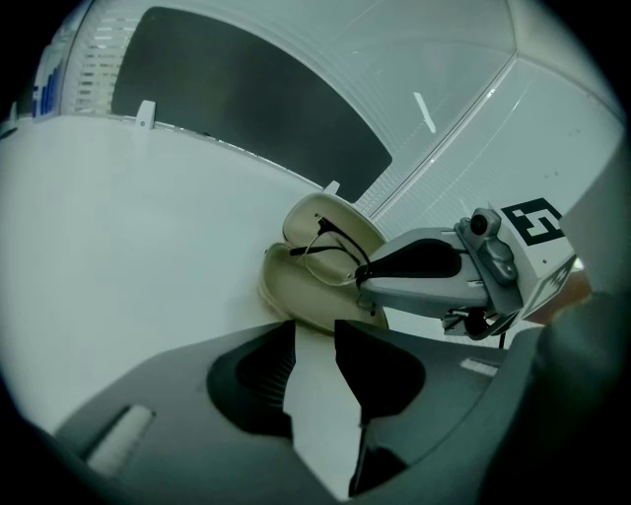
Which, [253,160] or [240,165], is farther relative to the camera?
[253,160]

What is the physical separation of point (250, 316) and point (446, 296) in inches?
6.08

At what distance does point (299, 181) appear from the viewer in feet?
1.332

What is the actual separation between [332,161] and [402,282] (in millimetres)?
437

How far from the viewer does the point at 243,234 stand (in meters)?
0.173

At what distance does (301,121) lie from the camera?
0.987 ft

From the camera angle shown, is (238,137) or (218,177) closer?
(218,177)

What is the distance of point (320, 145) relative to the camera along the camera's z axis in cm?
36.7

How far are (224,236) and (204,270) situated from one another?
0.050 meters

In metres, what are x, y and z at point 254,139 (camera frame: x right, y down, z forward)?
(-0.148, -0.270, 0.299)

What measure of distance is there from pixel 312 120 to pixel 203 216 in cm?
35.0

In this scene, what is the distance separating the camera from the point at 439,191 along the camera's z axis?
54.6 cm

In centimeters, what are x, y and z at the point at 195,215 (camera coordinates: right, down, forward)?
(-13.8, -4.0, 14.2)

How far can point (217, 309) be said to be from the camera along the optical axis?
0.105 m

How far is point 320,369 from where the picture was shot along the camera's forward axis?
0.391ft

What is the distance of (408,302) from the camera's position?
9.5 cm

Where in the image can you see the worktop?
(148,247)

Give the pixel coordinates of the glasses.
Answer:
(333, 263)

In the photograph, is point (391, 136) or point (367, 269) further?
point (391, 136)
